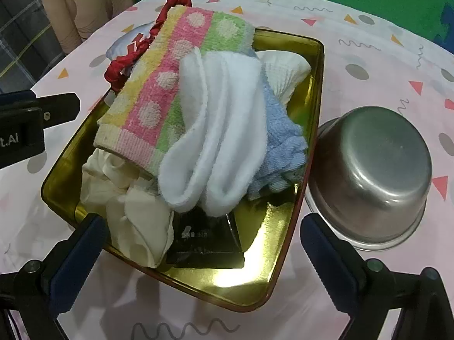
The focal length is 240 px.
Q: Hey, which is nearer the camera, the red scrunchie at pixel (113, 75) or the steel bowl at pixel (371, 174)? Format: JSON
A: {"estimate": "steel bowl"}
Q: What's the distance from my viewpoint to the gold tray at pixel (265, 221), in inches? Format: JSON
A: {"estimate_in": 6.4}
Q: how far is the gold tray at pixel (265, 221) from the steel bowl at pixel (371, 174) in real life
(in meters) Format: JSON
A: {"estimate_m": 0.081}
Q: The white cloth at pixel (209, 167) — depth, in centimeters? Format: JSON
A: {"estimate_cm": 10.4}
